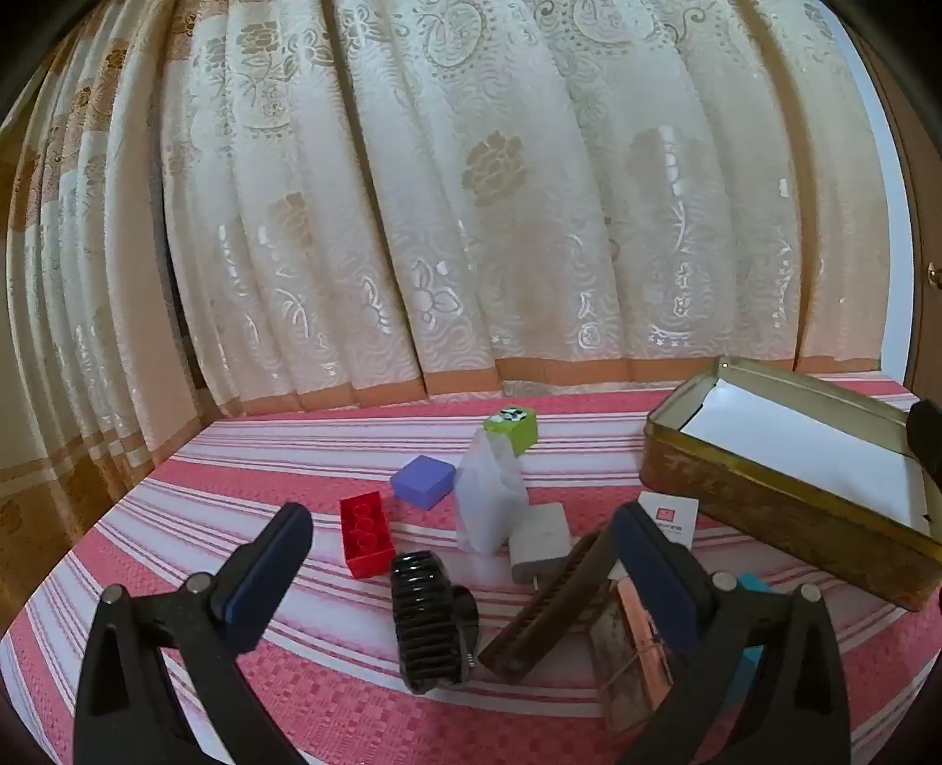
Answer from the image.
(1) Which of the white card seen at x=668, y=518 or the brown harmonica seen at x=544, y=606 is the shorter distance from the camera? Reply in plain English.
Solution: Measured from the camera, the closer of the white card seen at x=668, y=518 and the brown harmonica seen at x=544, y=606 is the brown harmonica.
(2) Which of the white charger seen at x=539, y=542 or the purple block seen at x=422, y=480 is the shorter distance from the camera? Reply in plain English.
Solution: Measured from the camera, the closer of the white charger seen at x=539, y=542 and the purple block seen at x=422, y=480 is the white charger.
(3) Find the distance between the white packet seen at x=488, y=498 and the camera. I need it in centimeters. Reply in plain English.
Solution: From where the picture was taken, the white packet seen at x=488, y=498 is about 20.0 cm away.
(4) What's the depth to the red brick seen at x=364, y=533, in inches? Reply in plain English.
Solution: The red brick seen at x=364, y=533 is at a depth of 8.6 in.
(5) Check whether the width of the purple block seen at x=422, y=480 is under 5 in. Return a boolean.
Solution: True
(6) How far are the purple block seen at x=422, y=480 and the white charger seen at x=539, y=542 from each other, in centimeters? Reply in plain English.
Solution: The estimated distance from the white charger seen at x=539, y=542 to the purple block seen at x=422, y=480 is 11.0 cm.
